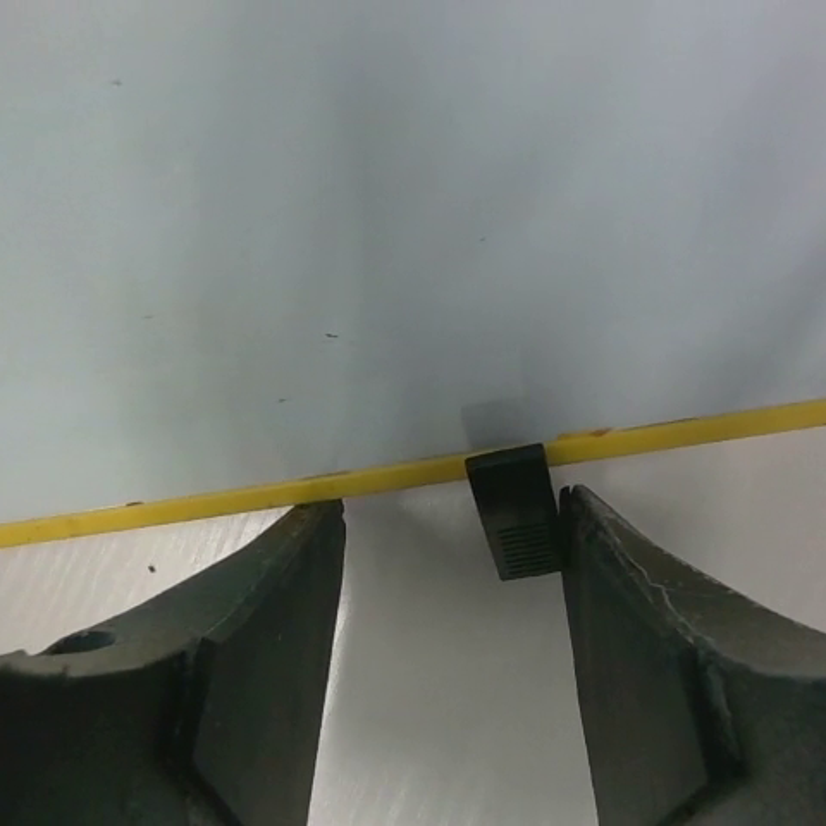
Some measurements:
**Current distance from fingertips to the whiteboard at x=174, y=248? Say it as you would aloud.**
Three inches

